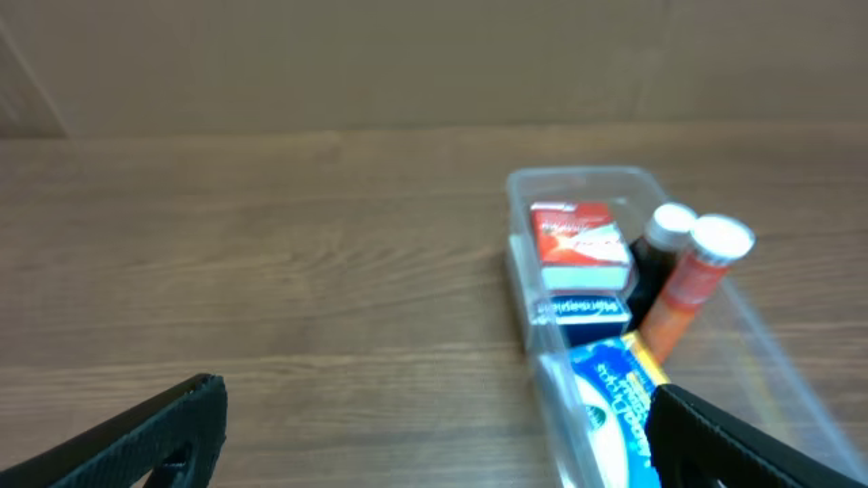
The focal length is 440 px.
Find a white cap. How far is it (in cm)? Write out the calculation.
Position in the image: (667, 228)
Edge pixels: (659, 249), (678, 204)
Apparent span = √((678 − 659)² + (249 − 204)²) = 49 px
Real span ≈ 3.7 cm
Depth = focal length × real span ÷ apparent span = 440 × 3.7 ÷ 49 = 33.2 cm
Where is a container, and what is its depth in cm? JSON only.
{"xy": [727, 363], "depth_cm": 36.5}
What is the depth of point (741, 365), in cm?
36.5
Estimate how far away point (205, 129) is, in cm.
61.9
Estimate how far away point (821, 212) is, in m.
0.508
